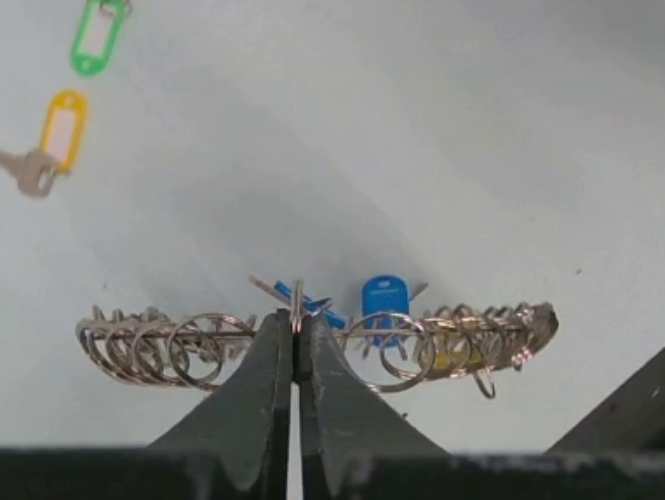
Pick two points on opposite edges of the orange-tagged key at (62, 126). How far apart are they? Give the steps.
Physical size ≈ 4.0 cm
Opposite edges: (55, 159), (71, 91)
Size in pixels = √((71 − 55)² + (159 − 91)²) = 70 px
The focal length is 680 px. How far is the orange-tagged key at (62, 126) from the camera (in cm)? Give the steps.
Distance from the camera = focal length × physical size ÷ size in pixels = 680 × 4.0 ÷ 70 = 38.9 cm
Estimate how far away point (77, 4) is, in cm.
39.1
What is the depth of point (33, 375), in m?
0.373
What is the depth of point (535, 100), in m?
0.357
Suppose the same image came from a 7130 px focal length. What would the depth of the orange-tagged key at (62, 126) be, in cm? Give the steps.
Distance from the camera = focal length × physical size ÷ size in pixels = 7130 × 4.0 ÷ 70 = 407.4 cm
